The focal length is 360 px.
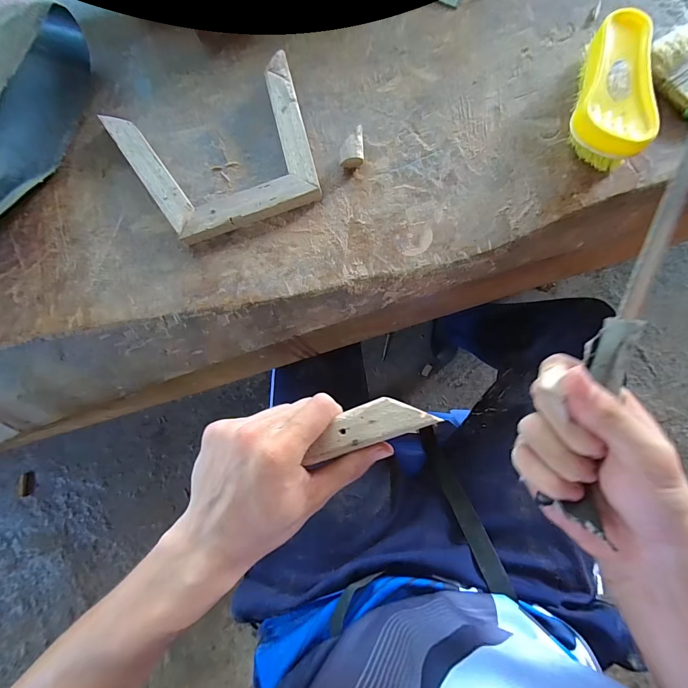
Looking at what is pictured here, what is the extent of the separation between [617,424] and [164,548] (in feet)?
0.922

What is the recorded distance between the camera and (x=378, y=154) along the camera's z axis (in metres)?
0.357

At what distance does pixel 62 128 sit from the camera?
40.0 centimetres

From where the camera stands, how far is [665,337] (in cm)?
95.9

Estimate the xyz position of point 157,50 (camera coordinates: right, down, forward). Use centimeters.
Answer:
(-20.8, -32.6, 40.3)

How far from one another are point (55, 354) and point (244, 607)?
336 mm

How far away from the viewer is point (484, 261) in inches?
13.38

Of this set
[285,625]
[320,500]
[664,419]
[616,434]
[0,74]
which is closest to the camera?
[616,434]

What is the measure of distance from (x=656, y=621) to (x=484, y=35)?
50.6cm

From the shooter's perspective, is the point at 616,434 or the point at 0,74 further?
the point at 0,74

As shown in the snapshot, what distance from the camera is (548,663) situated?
0.930 ft

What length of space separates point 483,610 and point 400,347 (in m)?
0.723

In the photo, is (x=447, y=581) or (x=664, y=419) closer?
(x=447, y=581)

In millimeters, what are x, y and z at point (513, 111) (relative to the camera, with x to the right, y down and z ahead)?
(164, -225, 351)

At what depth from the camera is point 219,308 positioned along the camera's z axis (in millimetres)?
351

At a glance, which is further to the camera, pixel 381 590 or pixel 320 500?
pixel 381 590

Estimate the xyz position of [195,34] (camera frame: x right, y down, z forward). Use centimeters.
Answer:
(-16.3, -34.0, 39.9)

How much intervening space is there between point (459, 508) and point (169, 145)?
0.523 meters

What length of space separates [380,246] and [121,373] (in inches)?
12.23

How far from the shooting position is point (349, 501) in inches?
16.79

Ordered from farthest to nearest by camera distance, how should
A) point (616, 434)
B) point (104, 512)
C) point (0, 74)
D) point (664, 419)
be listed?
point (104, 512) > point (664, 419) > point (0, 74) > point (616, 434)

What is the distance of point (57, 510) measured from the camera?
1069 millimetres

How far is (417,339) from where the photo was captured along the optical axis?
102.0 centimetres
